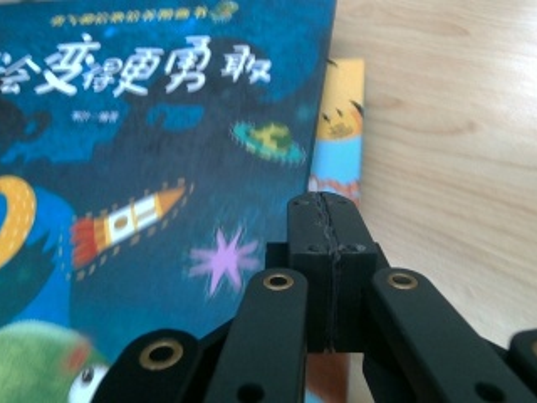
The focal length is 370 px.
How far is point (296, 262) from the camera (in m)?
0.073
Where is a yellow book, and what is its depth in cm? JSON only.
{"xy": [339, 126], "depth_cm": 14.4}
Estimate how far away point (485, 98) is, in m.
0.165
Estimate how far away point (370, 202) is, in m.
0.148
